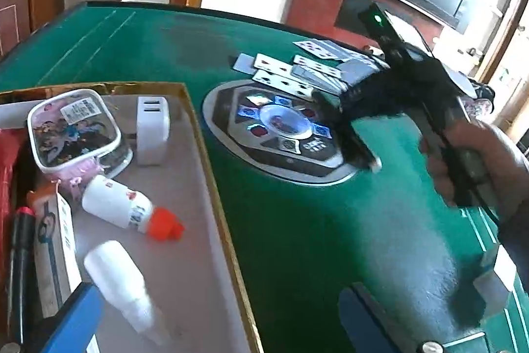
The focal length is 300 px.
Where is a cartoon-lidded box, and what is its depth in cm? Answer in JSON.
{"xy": [73, 129], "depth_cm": 20.4}
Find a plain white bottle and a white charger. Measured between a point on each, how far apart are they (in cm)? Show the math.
Plain white bottle: at (124, 286), depth ≈ 15.4 cm
White charger: at (151, 129), depth ≈ 21.6 cm
Difference in the image plane ≈ 9.9 cm
Depth difference = 21.6 − 15.4 = 6.2 cm
Total distance = √(difference in the image plane² + depth difference²) = √(9.9² + 6.2²) = 11.7 cm
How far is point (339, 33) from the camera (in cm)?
149.2
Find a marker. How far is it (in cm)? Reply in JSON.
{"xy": [360, 151], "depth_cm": 32.6}
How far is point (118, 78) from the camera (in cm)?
33.8
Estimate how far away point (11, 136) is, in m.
0.198
